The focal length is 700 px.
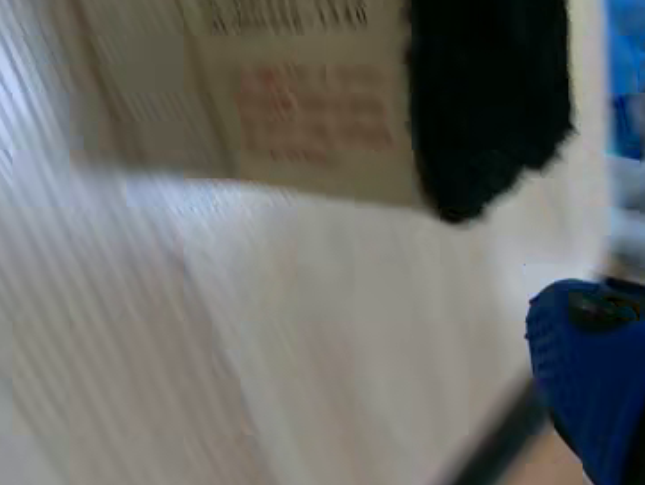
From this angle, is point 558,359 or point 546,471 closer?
point 558,359

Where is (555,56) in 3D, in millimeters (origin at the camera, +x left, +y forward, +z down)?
(-65, 198, -52)

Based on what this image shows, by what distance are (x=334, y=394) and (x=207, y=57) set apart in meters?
0.179

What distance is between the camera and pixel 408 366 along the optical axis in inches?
15.46

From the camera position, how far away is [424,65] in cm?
19.1

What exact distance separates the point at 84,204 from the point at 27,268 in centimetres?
3.0

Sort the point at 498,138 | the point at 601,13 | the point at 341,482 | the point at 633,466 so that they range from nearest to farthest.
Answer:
the point at 633,466 → the point at 498,138 → the point at 341,482 → the point at 601,13

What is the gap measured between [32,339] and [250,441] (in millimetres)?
119

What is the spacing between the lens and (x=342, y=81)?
0.214 m

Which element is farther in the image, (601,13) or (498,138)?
(601,13)

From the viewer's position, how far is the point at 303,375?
1.098 feet

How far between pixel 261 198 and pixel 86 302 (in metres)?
0.087

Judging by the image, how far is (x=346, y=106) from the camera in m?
0.218

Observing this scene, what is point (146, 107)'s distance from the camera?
0.838ft

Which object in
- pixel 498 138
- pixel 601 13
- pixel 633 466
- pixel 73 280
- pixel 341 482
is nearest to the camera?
pixel 633 466

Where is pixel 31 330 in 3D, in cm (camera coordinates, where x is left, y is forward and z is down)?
(10.0, 23.6, 3.0)

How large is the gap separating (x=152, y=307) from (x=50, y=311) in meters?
0.041

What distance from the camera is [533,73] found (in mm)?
194

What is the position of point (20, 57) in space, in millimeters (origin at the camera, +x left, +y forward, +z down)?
(95, 221, -58)

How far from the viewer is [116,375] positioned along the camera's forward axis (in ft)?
0.861

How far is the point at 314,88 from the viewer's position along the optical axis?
22.5cm
